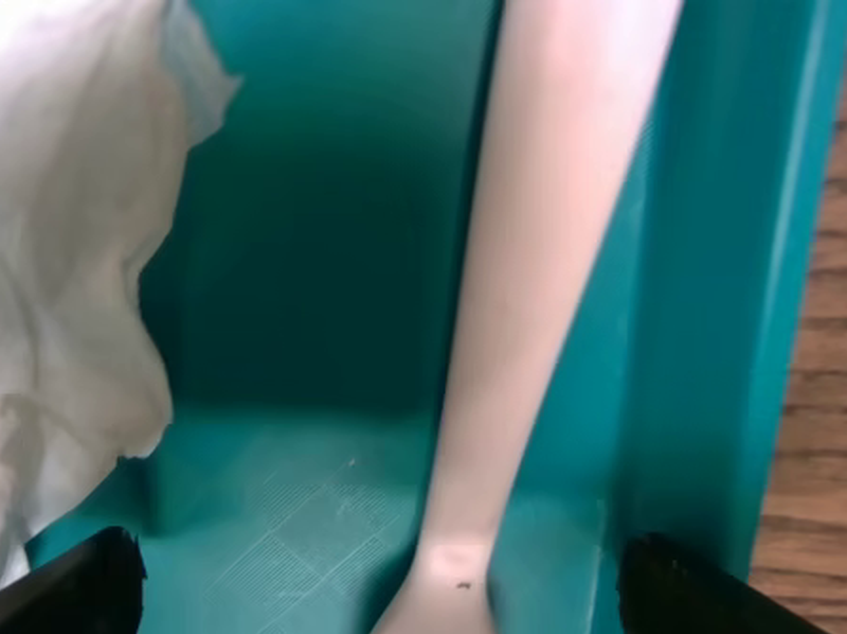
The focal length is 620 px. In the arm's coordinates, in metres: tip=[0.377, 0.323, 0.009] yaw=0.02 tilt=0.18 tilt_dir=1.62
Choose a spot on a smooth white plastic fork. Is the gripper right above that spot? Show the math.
Smooth white plastic fork: at (580, 46)
Going straight down, the gripper lands at: (378, 534)
Error right in the picture: about 0.026 m
Error up in the picture: about 0.074 m
Picture right, in the arm's axes = (cos(yaw), sin(yaw)) = (cos(0.02), sin(0.02)) = (1.000, 0.020)
Picture up, in the arm's axes = (-sin(yaw), cos(yaw)) = (-0.020, 1.000)
Move = error right * picture right + error up * picture up = 0.026 * (1.000, 0.020) + 0.074 * (-0.020, 1.000) = (0.025, 0.075) m
Goal = tip + move = (0.377, 0.323) + (0.025, 0.075) = (0.402, 0.398) m
Distance to move = sqrt(0.025^2 + 0.075^2) = 0.079 m
Lined up (within 0.02 m)? 0.079 >= 0.02, so no
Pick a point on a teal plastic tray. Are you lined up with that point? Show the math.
Teal plastic tray: at (298, 303)
Going straight down, the gripper lands at: (378, 534)
Error right in the picture: about -0.012 m
Error up in the picture: about 0.039 m
Picture right, in the arm's axes = (cos(yaw), sin(yaw)) = (cos(0.02), sin(0.02)) = (1.000, 0.020)
Picture up, in the arm's axes = (-sin(yaw), cos(yaw)) = (-0.020, 1.000)
Move = error right * picture right + error up * picture up = -0.012 * (1.000, 0.020) + 0.039 * (-0.020, 1.000) = (-0.013, 0.039) m
Goal = tip + move = (0.377, 0.323) + (-0.013, 0.039) = (0.364, 0.362) m
Distance to move = sqrt((-0.013)^2 + 0.039^2) = 0.041 m
Lined up (within 0.02 m)? 0.041 >= 0.02, so no
